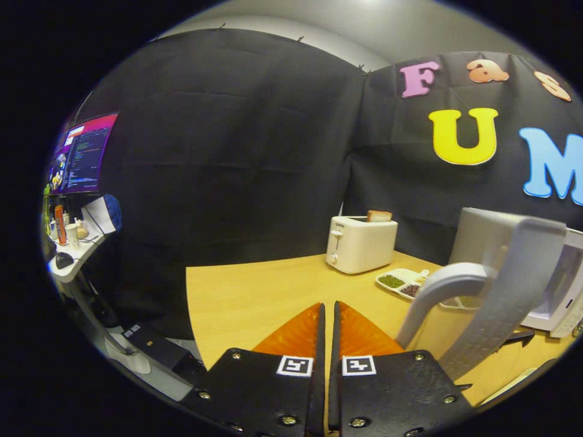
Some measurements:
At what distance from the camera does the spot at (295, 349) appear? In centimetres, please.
8 centimetres
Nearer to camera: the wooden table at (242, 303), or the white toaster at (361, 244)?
the wooden table
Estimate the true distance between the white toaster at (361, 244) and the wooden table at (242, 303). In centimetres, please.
33 centimetres
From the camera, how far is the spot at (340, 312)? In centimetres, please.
12 centimetres
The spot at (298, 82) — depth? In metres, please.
0.78 metres
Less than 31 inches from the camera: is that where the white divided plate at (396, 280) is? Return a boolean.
true
